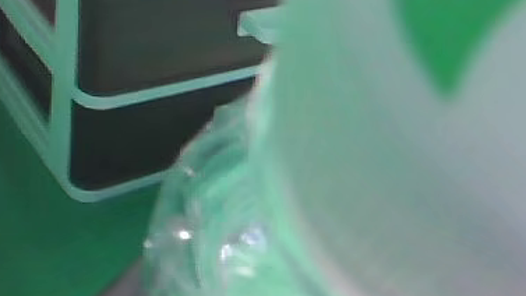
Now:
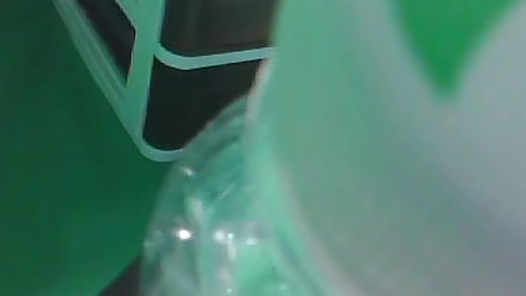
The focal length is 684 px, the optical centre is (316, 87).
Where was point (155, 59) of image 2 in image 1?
[73, 102]
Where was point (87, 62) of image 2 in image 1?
[10, 109]
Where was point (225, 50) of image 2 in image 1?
[142, 88]
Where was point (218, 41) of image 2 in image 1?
[134, 79]
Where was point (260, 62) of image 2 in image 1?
[179, 96]
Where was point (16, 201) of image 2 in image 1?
out of view
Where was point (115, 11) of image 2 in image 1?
[32, 58]
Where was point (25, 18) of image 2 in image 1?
out of view
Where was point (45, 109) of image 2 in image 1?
out of view
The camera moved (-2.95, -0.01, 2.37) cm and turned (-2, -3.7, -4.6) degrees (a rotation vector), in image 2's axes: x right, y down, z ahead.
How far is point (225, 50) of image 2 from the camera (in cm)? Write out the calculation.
Same point in image 1: (142, 88)
Lens distortion: small
Without the rotation = (142, 88) rotated by (2, 3.7, 4.6) degrees = (190, 52)
Parallax in x = 190 − 225 = -35 px
Pixels from centre = 190 − 316 = -126 px
Depth = (focal length × move right − pixels from centre × move ahead) ÷ parallax = (684 × (-2.95) − (-126) × 2.37) ÷ (-35) = (-2017.8 − (-298.62)) ÷ (-35) = -1719.18 ÷ (-35) = 49.1 cm
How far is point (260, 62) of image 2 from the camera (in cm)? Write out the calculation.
Same point in image 1: (179, 96)
Lens distortion: small
Without the rotation = (179, 96) rotated by (2, 3.7, 4.6) degrees = (225, 63)
Parallax in x = 225 − 260 = -35 px
Pixels from centre = 225 − 316 = -91 px
Depth = (focal length × move right − pixels from centre × move ahead) ÷ parallax = (684 × (-2.95) − (-91) × 2.37) ÷ (-35) = (-2017.8 − (-215.67)) ÷ (-35) = -1802.13 ÷ (-35) = 51.5 cm
